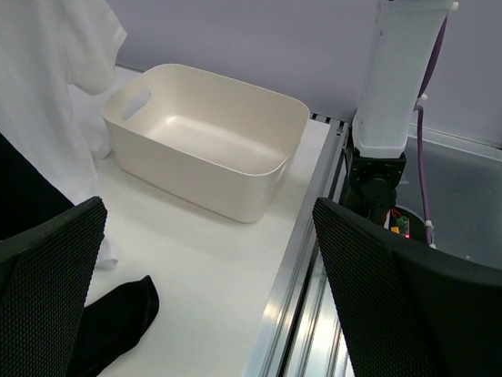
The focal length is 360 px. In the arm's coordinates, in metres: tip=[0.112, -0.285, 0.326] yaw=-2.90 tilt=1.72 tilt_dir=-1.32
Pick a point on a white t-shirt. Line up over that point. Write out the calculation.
White t-shirt: pixel (17, 22)
Going straight down, the gripper lands: below the image
Gap right in the image ≈ -0.239 m
Gap up in the image ≈ 0.332 m
Image right, in the arm's axes = (cos(yaw), sin(yaw)) = (cos(-2.90), sin(-2.90)) = (-0.971, -0.239)
Image up, in the arm's axes = (-sin(yaw), cos(yaw)) = (0.239, -0.971)
Move = gap right * image right + gap up * image up = -0.239 * (-0.971, -0.239) + 0.332 * (0.239, -0.971) = (0.311, -0.265) m
Target = tip + move = (0.112, -0.285) + (0.311, -0.265) = (0.423, -0.550) m
Length of the move = sqrt(0.311^2 + (-0.265)^2) = 0.409 m
Lined up to begin with (within 0.02 m)? 0.409 >= 0.02, so no
